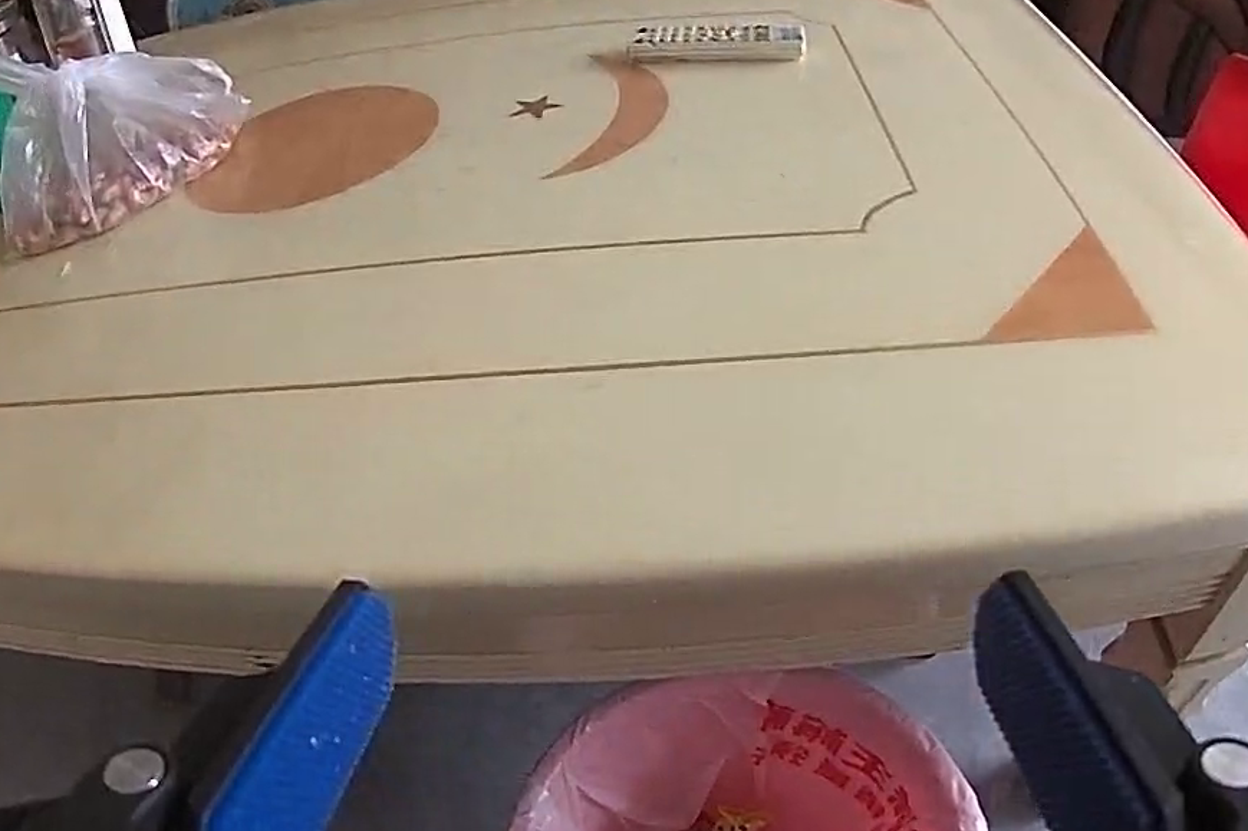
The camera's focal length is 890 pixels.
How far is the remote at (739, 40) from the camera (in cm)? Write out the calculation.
Real size ≈ 13.9 cm
Edge pixels: (631, 40), (806, 40)
Size in the image = 806 − 631 = 175 px
Distance = focal length × real size ÷ size in the image = 890 × 13.9 ÷ 175 = 70.7 cm
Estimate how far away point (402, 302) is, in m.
0.468
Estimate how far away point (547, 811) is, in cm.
45.1
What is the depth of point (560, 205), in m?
0.528
